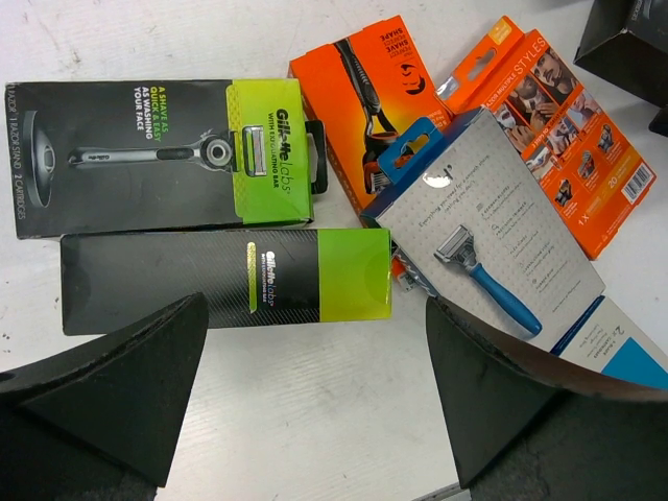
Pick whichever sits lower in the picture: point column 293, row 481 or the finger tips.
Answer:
point column 293, row 481
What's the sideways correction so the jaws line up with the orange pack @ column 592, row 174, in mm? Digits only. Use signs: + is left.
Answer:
-222
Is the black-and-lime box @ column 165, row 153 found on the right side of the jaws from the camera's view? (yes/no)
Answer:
no
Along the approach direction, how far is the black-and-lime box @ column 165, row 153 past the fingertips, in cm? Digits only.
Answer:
13.4
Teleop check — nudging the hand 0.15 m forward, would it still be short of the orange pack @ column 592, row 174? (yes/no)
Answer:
yes
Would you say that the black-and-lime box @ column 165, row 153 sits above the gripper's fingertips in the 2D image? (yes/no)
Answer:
yes
